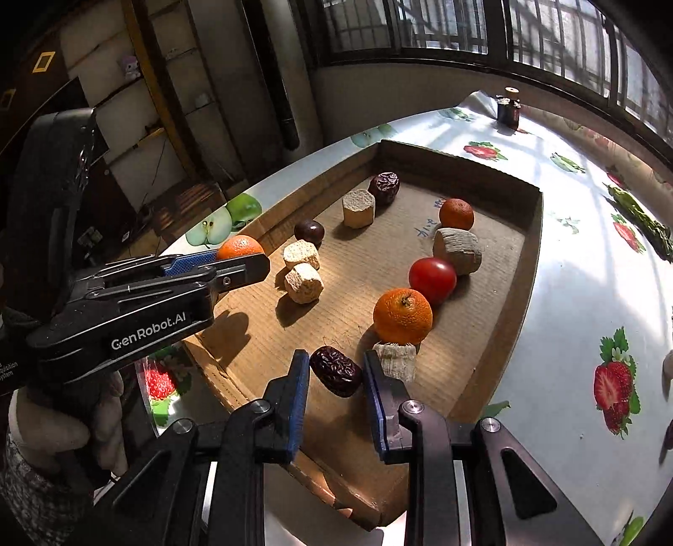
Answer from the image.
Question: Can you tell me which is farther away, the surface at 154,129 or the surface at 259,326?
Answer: surface at 154,129

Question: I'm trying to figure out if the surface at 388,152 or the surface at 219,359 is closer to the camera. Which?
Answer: surface at 219,359

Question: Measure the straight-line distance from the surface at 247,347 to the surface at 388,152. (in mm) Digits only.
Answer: 256

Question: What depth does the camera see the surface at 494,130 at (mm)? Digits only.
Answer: 361

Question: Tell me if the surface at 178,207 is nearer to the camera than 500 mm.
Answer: No

